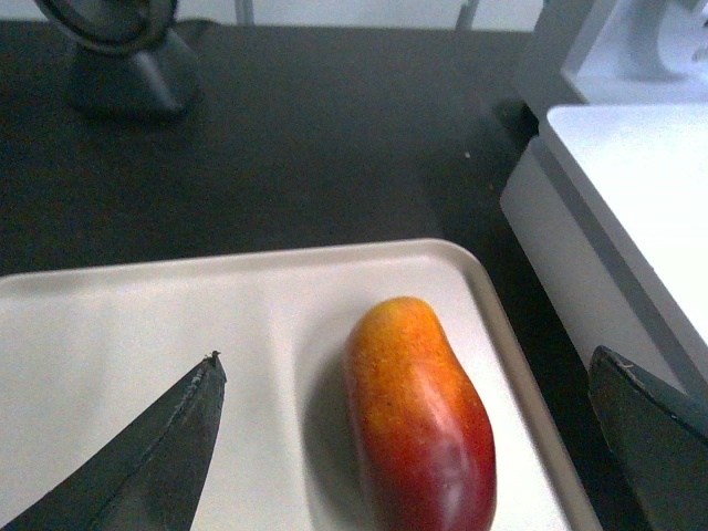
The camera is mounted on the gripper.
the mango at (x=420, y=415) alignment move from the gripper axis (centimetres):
1.3 right, then 6.6 down
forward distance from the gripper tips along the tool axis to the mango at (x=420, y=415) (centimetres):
4.8
